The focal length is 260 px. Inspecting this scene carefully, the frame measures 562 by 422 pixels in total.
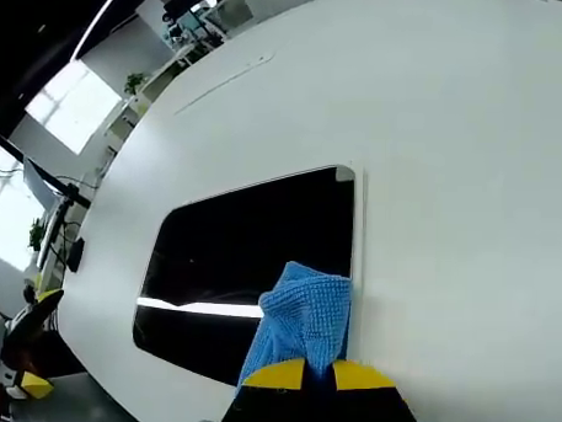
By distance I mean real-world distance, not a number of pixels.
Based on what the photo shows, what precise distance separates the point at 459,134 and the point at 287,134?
16.2 centimetres

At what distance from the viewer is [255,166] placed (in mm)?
252

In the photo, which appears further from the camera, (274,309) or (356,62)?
(356,62)

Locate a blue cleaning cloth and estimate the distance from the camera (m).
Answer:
(303, 321), 0.107 m

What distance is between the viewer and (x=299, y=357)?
0.102m

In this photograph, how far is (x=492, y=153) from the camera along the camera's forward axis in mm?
131

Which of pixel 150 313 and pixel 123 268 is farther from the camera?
pixel 123 268

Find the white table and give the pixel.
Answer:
(487, 167)

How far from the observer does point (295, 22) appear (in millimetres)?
585

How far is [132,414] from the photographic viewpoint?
0.559 feet

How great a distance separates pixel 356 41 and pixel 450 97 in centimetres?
22.6

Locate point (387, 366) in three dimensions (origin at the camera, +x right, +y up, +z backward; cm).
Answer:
(5.3, -7.6, -10.4)

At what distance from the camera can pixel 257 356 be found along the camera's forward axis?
0.118 m

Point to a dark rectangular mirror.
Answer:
(247, 268)

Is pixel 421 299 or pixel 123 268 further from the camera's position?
pixel 123 268

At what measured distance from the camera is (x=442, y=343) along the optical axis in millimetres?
96

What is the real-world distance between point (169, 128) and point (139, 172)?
12.5cm

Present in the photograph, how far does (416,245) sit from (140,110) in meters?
4.289

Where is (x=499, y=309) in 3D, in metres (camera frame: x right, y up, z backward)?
(0.109, -0.046, -0.088)

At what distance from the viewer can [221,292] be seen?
0.594ft
